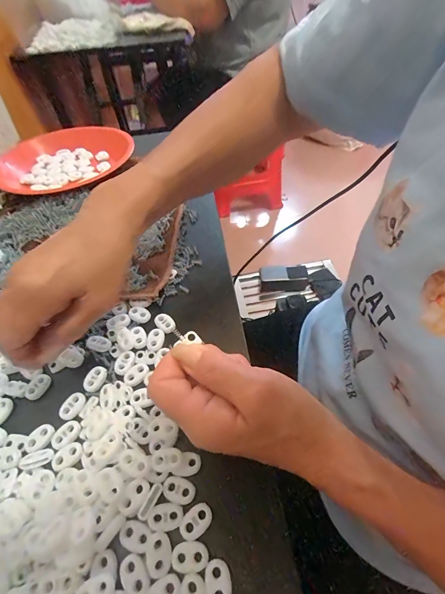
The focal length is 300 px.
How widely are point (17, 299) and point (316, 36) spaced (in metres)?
0.294

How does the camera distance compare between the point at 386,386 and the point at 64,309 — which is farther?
the point at 386,386

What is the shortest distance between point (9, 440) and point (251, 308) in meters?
0.662

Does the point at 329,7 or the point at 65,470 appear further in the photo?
the point at 329,7

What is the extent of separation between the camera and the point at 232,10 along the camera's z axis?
0.968 meters

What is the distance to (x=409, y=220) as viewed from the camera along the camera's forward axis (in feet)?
0.673

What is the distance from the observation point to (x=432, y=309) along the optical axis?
19.3 cm

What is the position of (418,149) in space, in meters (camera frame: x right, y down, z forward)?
(0.134, -0.100, 0.213)

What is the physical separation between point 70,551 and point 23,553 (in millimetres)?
30

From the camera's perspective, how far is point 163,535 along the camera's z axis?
18.8cm

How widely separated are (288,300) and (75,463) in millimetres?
621

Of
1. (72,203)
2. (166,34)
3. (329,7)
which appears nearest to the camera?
(329,7)

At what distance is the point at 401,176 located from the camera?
22.3 cm

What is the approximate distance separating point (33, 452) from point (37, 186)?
366mm

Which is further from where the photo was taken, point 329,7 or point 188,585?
point 329,7

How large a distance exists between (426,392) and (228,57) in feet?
4.128

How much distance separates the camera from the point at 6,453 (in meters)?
0.225

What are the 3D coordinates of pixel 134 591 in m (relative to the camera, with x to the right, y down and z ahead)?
(-0.052, 0.174, 0.173)

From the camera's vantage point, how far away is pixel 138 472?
20.3cm

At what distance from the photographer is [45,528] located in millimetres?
185

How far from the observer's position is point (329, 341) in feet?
1.110

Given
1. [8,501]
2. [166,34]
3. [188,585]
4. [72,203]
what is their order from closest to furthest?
[188,585], [8,501], [72,203], [166,34]

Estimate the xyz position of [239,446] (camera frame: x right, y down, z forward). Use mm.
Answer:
(9, 85, 170)
